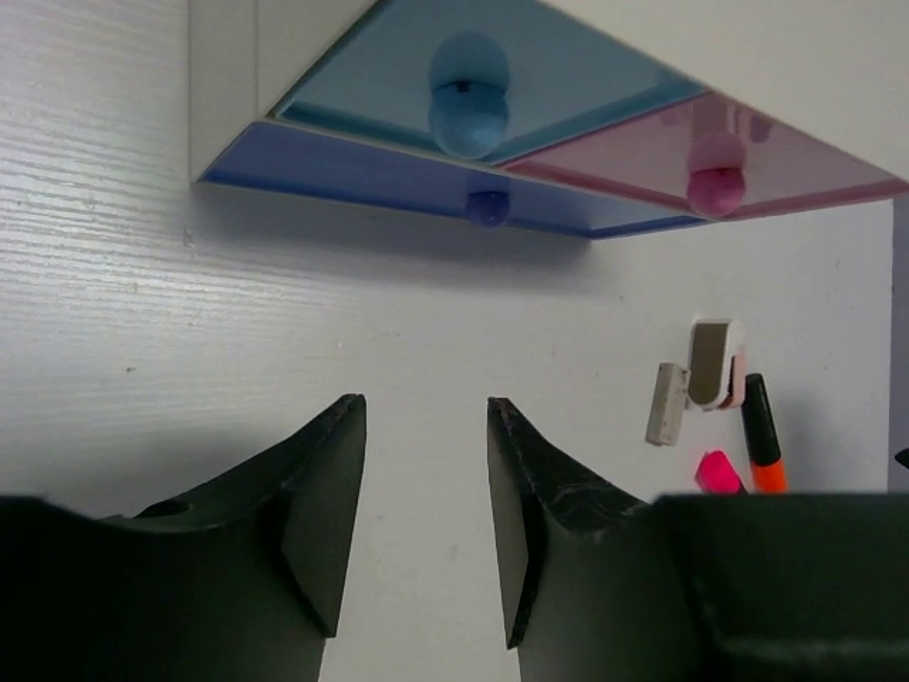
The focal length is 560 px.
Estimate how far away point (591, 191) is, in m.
0.216
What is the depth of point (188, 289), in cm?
20.7
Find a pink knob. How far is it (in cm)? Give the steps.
Location: (717, 188)
Endpoints: (688, 192), (744, 192)
Size in pixels = 744 - 688 = 56 px
Real size ≈ 1.9 cm
Depth = focal length * real size / size in pixels = 560 * 1.9 / 56 = 19.0 cm
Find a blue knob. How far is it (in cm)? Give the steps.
Location: (469, 112)
Endpoints: (429, 120), (507, 120)
Size in pixels = 507 - 429 = 78 px
Real size ≈ 1.8 cm
Depth = focal length * real size / size in pixels = 560 * 1.8 / 78 = 12.9 cm
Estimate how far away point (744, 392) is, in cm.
44.5
